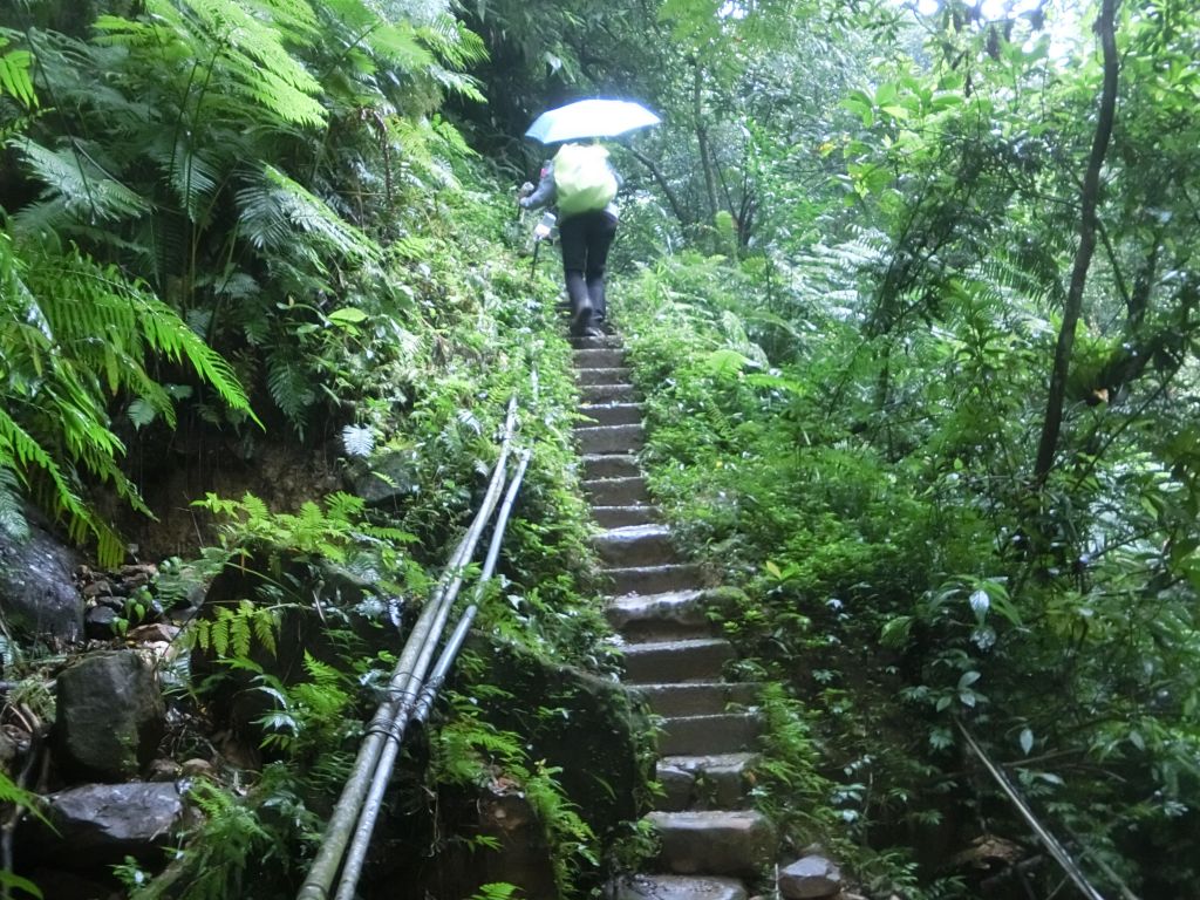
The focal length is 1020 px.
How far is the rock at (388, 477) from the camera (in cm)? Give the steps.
Edges: (354, 479), (416, 479)
Physical size ≈ 28.1 cm
Apparent size = 416 − 354 = 62 px
Depth = focal length × physical size / apparent size = 1020 × 28.1 / 62 = 462.3 cm
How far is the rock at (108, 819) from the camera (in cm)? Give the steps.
Edges: (50, 817), (183, 809)
Physical size ≈ 33.5 cm
Apparent size = √((183 − 50)² + (817 − 809)²) = 133 px
Depth = focal length × physical size / apparent size = 1020 × 33.5 / 133 = 256.9 cm
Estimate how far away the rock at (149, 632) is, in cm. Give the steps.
Edges: (127, 633), (178, 632)
Physical size ≈ 18.1 cm
Apparent size = √((178 − 127)² + (633 − 632)²) = 51 px
Depth = focal length × physical size / apparent size = 1020 × 18.1 / 51 = 362.0 cm
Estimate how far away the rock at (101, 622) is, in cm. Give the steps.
Edges: (101, 604), (101, 640)
Physical size ≈ 12.6 cm
Apparent size = 640 − 604 = 36 px
Depth = focal length × physical size / apparent size = 1020 × 12.6 / 36 = 357.0 cm
